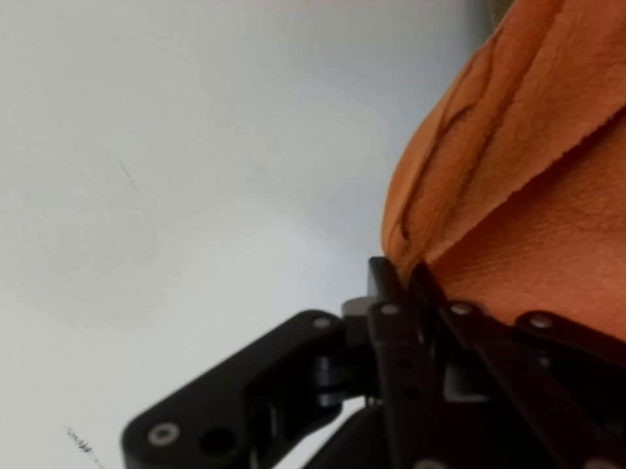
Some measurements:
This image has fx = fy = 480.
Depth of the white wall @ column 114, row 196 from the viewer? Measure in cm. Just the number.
25.7
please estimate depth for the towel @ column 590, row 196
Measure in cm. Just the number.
14.9
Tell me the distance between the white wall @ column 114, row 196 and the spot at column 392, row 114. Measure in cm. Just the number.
16.7
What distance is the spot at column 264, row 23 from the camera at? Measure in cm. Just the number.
25.5
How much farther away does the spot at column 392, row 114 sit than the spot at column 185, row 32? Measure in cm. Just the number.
4.5
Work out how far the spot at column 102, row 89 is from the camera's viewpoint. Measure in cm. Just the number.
24.2
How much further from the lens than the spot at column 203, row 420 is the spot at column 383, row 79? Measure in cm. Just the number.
19.5
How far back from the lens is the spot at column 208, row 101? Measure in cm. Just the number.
25.7
